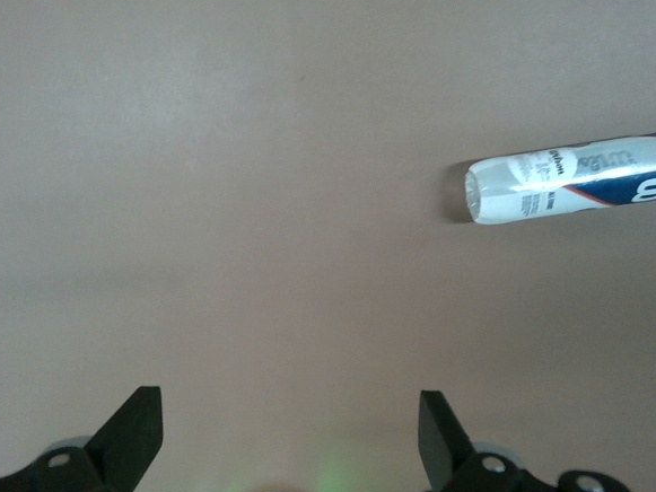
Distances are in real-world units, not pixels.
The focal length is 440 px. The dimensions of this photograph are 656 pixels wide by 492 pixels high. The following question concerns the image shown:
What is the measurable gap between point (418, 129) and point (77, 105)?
0.414m

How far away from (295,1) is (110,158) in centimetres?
29.3

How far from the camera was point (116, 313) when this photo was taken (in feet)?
1.980

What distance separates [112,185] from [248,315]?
0.803 ft

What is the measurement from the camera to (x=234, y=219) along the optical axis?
0.560 m

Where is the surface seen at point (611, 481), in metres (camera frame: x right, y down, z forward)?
(0.063, 0.052, 0.097)

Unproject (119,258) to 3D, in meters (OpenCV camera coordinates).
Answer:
(-0.281, 0.017, 0.580)

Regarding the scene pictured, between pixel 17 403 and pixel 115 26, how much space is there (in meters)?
0.568

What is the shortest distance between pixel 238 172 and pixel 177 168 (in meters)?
0.077

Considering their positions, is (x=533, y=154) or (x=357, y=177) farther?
(x=357, y=177)

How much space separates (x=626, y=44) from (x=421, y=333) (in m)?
0.413

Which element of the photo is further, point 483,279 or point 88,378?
point 88,378

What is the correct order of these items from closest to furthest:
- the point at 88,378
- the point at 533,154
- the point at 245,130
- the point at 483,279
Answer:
1. the point at 533,154
2. the point at 245,130
3. the point at 483,279
4. the point at 88,378

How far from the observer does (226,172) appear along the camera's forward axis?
0.543m

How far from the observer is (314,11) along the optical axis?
1.605ft

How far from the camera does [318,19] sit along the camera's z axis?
49.1 centimetres

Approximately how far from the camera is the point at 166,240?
1.874 ft

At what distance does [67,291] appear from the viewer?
0.597 meters

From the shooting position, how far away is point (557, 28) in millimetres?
488

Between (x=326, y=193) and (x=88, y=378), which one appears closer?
(x=326, y=193)

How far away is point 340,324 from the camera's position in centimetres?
59.8

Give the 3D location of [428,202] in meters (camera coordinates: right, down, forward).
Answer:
(0.125, -0.054, 0.548)

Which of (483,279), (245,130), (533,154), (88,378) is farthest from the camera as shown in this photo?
(88,378)
